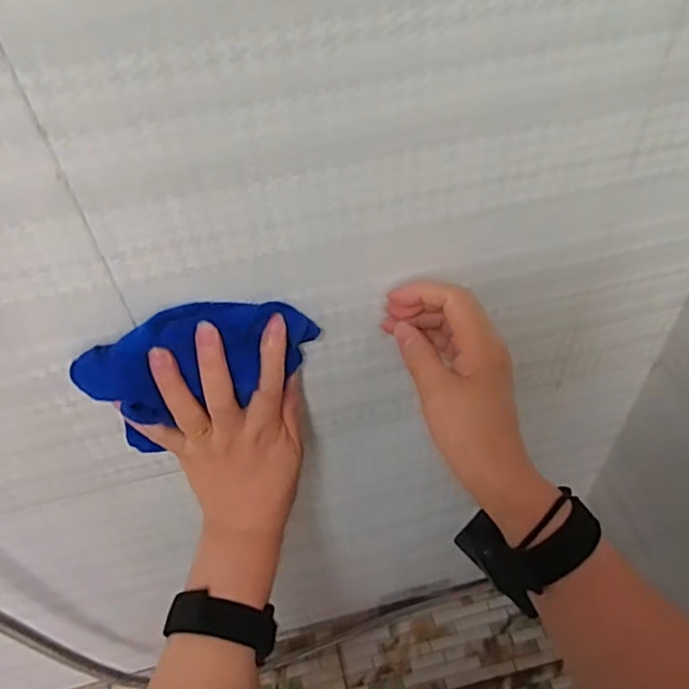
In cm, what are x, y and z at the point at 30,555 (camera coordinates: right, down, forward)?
(-26.9, 18.1, 52.8)

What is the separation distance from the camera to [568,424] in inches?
26.00

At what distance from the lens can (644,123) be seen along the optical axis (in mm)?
336

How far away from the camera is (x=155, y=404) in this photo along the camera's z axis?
1.182ft

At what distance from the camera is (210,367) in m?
0.357

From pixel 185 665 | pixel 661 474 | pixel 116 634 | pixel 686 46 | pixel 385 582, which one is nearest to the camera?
pixel 686 46

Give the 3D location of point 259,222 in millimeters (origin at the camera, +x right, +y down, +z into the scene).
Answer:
(-53, -76, 385)

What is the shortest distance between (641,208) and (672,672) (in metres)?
0.263

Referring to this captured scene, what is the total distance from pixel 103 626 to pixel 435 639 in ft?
1.370

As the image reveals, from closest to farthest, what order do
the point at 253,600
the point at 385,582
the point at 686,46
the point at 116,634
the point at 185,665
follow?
the point at 686,46 < the point at 185,665 < the point at 253,600 < the point at 116,634 < the point at 385,582

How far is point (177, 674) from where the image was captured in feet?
1.112

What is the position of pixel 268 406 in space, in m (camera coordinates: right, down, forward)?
(-0.048, 0.039, 0.387)

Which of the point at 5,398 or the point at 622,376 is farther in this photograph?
the point at 622,376

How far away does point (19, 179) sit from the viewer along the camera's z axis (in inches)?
10.87

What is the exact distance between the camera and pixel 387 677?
2.564 feet

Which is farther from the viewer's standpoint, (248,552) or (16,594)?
(16,594)

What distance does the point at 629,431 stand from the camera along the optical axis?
582mm

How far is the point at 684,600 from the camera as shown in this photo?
21.70 inches

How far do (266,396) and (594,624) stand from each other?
0.230 m

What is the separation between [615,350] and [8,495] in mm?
481

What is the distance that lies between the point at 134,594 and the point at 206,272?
0.419 m

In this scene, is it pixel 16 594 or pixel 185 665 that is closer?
pixel 185 665

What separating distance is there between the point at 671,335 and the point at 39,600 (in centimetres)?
59.9
